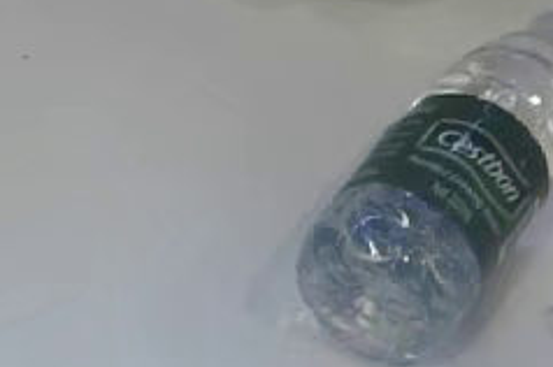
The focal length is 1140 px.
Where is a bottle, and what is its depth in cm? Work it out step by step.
Location: (403, 254)
Edge pixels: (384, 134), (525, 219)
Size in the image = sqrt((525 - 384)^2 + (219 - 134)^2) = 165 px
Real size ≈ 5.7 cm
Distance = focal length * real size / size in the image = 1140 * 5.7 / 165 = 39.4 cm
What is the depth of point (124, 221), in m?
0.462
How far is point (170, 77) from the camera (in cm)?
51.3
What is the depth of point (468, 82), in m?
0.414
